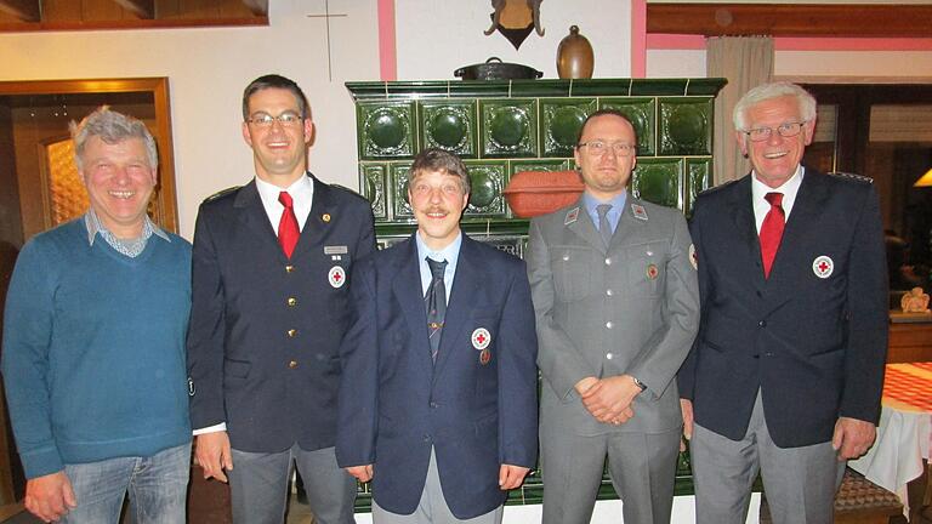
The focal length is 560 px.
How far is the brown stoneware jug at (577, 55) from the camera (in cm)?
296.7
